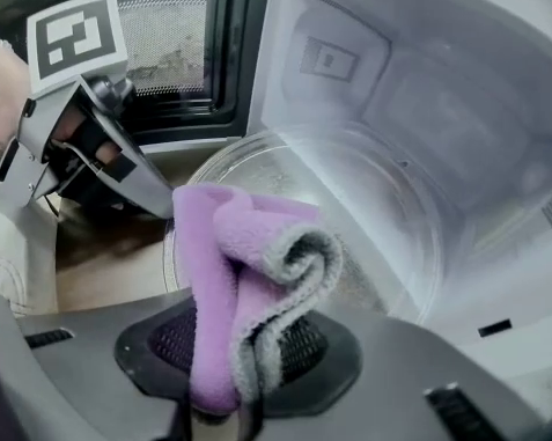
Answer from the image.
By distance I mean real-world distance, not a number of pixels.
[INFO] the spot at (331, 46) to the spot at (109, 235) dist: 0.39 m
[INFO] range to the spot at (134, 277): 0.12 m
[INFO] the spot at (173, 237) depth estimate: 0.14 m
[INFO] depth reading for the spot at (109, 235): 0.13 m
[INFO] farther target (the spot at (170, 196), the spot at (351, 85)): the spot at (351, 85)
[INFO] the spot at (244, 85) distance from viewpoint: 0.18 m
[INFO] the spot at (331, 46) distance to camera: 0.20 m
